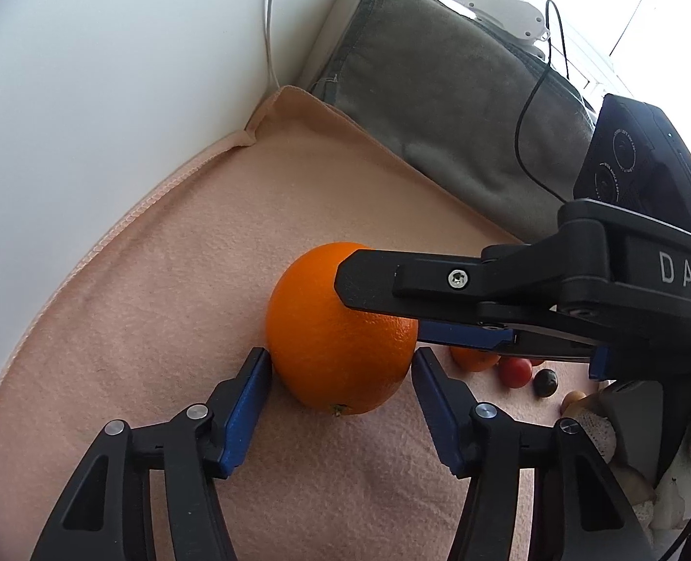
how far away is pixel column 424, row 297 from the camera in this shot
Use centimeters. It's roughly 8.0 centimeters from the lens.
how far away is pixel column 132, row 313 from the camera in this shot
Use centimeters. It's roughly 10.9 centimeters from the lens.
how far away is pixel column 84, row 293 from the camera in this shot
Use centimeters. It's roughly 9.9 centimeters from the lens.
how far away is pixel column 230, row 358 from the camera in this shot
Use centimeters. It's roughly 12.1 centimeters from the lens.
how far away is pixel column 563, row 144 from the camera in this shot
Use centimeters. It's roughly 23.3 centimeters from the lens.
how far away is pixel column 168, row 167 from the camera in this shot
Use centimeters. It's roughly 14.9 centimeters from the lens.
